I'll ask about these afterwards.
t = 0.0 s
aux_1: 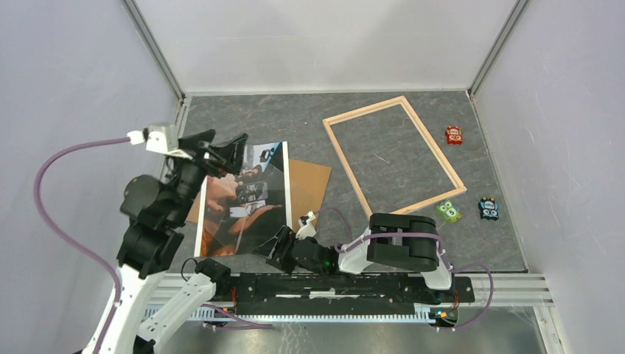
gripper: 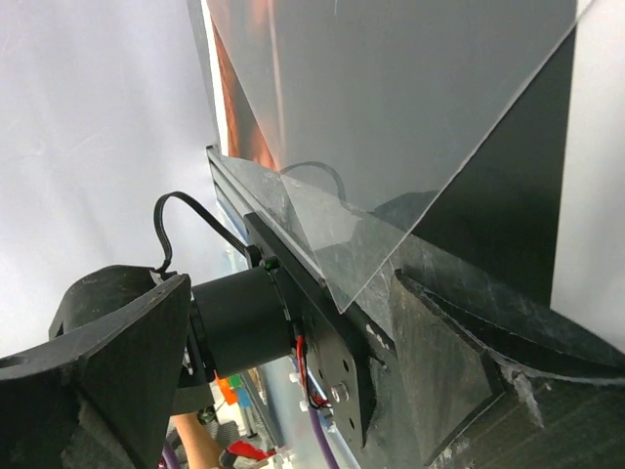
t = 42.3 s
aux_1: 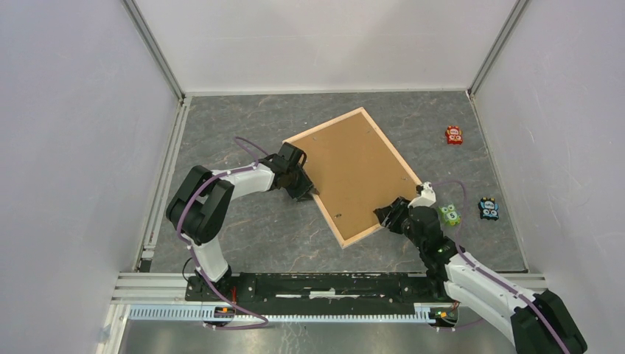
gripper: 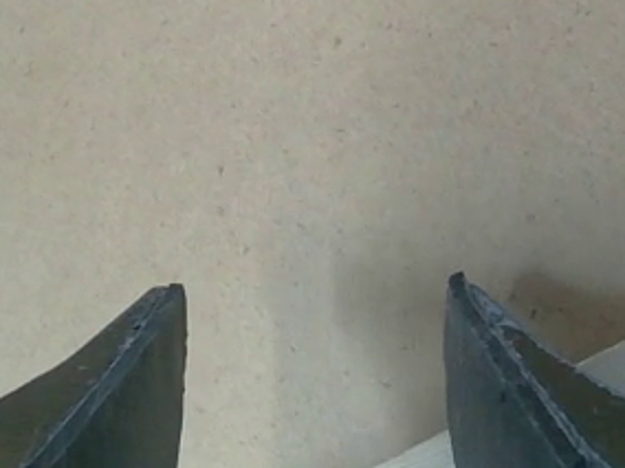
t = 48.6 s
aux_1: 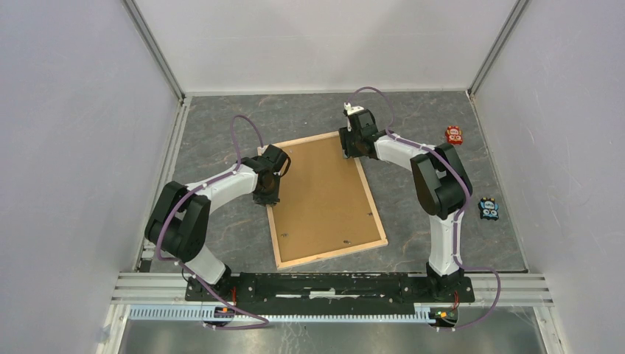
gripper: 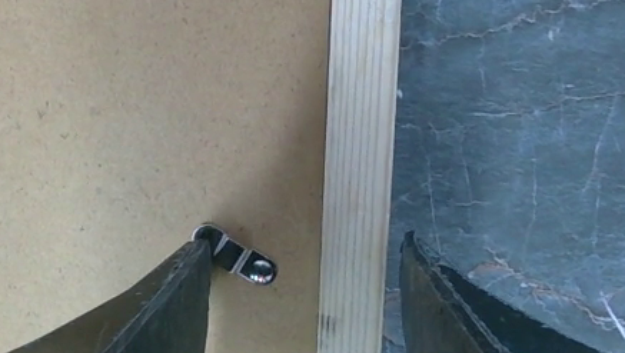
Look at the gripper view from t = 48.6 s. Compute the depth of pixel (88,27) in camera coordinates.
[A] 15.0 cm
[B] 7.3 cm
A
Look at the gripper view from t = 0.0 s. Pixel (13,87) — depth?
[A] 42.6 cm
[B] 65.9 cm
A
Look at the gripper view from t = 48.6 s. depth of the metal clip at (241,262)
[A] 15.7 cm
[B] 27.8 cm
A
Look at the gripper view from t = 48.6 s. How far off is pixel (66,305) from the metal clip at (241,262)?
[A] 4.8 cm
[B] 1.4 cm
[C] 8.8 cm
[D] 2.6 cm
A
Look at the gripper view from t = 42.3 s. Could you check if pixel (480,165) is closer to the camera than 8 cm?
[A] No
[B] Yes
A
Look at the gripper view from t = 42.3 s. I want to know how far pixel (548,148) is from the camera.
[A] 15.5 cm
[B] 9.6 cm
A
